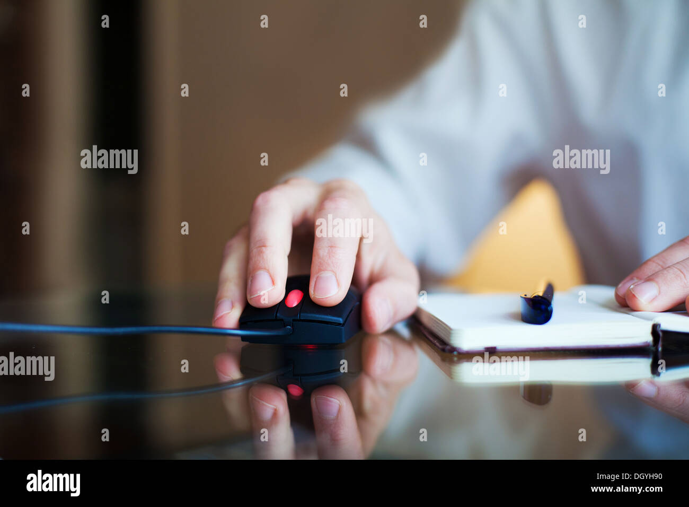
front-most of the spot at (333,210), the spot at (325,299):
The spot at (325,299).
front-most of the spot at (333,208), the spot at (302,315):
The spot at (302,315).
depth of the black computer mouse seen at (305,317):
32 centimeters.
the dark blue pen cap seen at (537,306) z-depth:
30 centimeters.
3D distance between the spot at (333,210) and the black computer mouse seen at (305,317):
10 centimeters.
